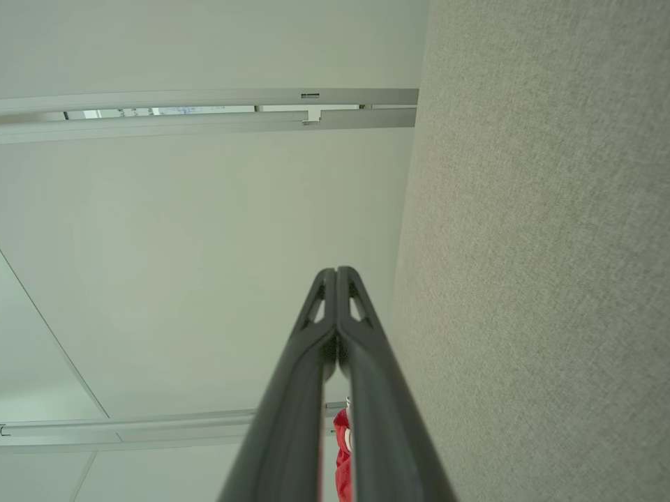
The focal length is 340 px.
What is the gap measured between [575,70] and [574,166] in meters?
0.045

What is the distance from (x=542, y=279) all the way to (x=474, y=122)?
0.428 feet

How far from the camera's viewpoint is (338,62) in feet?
2.138

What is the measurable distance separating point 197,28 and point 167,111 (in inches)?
6.48

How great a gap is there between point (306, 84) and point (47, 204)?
0.629 metres

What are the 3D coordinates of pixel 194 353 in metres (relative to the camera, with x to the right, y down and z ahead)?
(-0.416, 0.303, 0.999)

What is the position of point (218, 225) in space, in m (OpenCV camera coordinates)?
(-0.277, -0.060, 0.803)

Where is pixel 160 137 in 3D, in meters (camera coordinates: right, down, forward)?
(-0.356, -0.233, 0.686)

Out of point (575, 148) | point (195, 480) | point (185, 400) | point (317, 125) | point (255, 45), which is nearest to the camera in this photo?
point (575, 148)

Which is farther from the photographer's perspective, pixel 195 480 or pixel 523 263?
pixel 195 480

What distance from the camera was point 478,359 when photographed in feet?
0.881

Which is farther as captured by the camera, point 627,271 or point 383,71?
point 383,71

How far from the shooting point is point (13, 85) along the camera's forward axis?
2.043 feet

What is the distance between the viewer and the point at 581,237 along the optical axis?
0.538 feet

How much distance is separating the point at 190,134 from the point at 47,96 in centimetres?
28.1

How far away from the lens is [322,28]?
618mm

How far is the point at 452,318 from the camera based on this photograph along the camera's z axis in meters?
0.312

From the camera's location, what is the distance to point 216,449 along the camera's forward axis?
1092 millimetres

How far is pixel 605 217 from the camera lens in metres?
0.151

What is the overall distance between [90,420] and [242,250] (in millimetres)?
874

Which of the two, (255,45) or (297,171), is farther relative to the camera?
(297,171)

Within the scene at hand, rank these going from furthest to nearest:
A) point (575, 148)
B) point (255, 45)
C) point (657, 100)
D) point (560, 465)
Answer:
point (255, 45)
point (560, 465)
point (575, 148)
point (657, 100)

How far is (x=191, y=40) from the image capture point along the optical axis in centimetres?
61.1
